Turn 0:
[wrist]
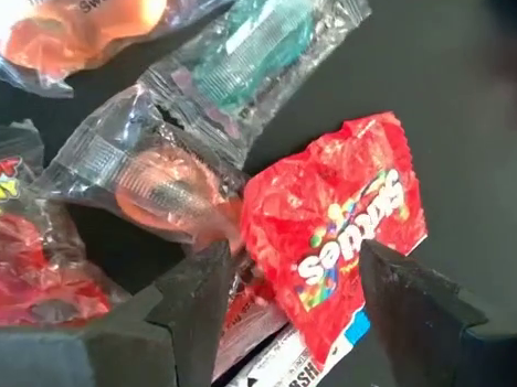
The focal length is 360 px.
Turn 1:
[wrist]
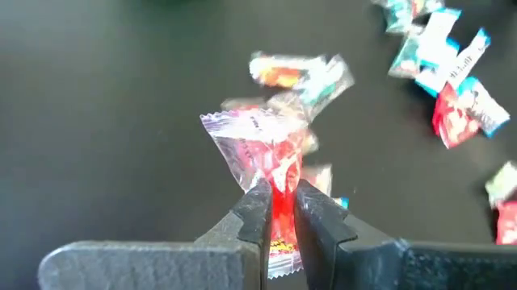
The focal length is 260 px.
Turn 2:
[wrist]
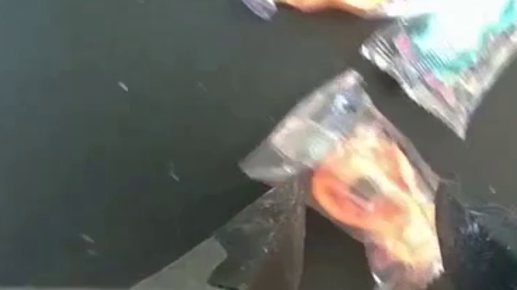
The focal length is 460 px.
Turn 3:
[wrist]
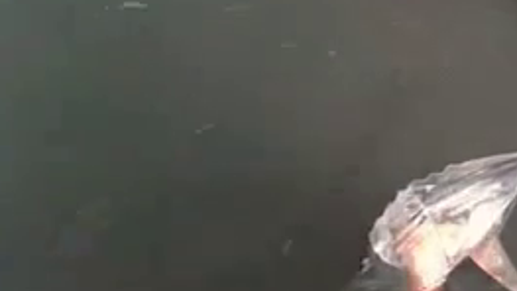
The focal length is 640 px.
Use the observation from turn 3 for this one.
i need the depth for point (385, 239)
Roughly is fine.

about 122 mm

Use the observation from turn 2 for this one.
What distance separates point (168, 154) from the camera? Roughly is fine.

about 120 mm

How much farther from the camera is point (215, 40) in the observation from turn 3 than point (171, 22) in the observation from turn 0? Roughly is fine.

25 mm

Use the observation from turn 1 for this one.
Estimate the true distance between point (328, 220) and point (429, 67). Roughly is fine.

about 335 mm

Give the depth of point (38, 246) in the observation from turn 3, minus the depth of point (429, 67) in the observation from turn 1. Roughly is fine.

-199 mm

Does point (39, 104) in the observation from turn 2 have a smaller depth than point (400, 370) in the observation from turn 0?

no

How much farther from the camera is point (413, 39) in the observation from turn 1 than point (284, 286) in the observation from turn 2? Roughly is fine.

238 mm

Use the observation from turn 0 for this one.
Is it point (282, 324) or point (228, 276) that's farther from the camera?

point (282, 324)

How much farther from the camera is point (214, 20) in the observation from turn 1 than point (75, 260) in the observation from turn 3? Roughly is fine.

127 mm

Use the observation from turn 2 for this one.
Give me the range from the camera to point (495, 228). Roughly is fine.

about 73 mm

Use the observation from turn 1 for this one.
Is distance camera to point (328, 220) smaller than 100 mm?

yes

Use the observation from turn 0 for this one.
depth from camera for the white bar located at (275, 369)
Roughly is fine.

about 129 mm

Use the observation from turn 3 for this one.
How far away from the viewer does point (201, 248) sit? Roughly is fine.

about 123 mm

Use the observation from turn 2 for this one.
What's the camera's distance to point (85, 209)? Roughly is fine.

about 118 mm

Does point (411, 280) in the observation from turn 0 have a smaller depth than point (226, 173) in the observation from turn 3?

yes

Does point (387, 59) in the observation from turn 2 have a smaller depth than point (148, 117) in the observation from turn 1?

yes

